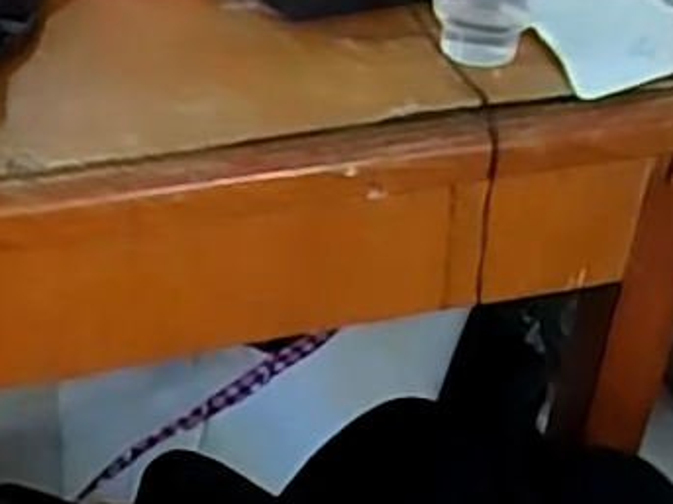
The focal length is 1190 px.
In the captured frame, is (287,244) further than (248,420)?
No

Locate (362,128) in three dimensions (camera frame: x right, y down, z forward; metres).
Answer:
(0.011, -0.053, 0.516)

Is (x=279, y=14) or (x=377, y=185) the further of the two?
(x=279, y=14)

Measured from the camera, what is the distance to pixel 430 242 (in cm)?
55.5

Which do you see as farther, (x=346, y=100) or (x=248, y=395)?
(x=248, y=395)

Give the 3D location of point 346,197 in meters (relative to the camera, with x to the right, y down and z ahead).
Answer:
(0.004, -0.024, 0.521)

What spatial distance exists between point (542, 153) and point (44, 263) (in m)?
0.229

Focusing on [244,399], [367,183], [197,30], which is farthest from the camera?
[244,399]

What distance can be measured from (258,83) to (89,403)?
650 millimetres

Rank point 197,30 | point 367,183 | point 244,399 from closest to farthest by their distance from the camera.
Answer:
point 367,183
point 197,30
point 244,399

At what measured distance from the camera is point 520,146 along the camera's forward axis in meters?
0.544

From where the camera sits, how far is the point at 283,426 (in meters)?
1.051

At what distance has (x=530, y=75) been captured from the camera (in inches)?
22.27

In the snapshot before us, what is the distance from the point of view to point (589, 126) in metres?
0.551

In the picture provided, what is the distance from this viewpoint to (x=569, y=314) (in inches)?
42.08

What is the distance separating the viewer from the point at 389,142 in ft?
1.707

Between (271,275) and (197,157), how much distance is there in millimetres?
75

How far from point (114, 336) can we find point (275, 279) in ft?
0.252

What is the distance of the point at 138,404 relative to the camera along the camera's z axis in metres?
1.115

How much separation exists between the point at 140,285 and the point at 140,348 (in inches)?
1.78

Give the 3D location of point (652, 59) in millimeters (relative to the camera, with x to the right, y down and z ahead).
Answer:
(148, -90, 576)

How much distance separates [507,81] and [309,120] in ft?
0.326

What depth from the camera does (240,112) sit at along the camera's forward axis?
51.5cm
